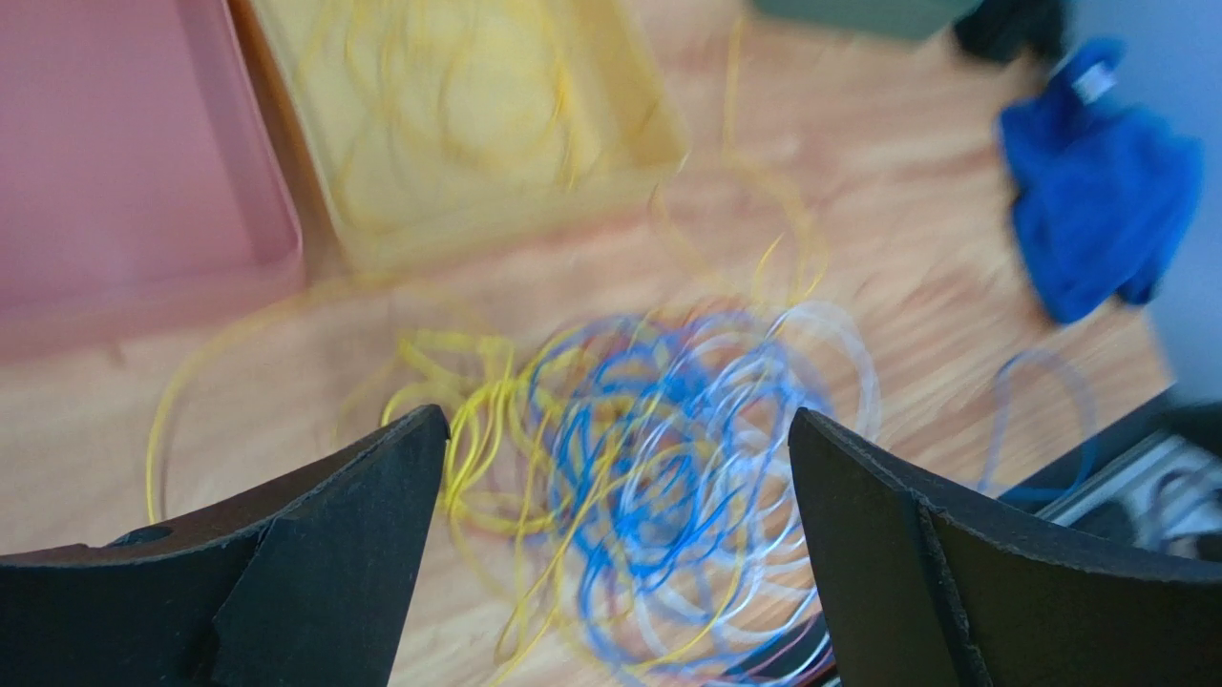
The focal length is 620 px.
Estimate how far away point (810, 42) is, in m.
0.467
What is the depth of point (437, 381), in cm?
31.6
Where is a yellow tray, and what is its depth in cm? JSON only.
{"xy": [490, 122], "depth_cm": 35.2}
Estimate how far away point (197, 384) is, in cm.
27.4
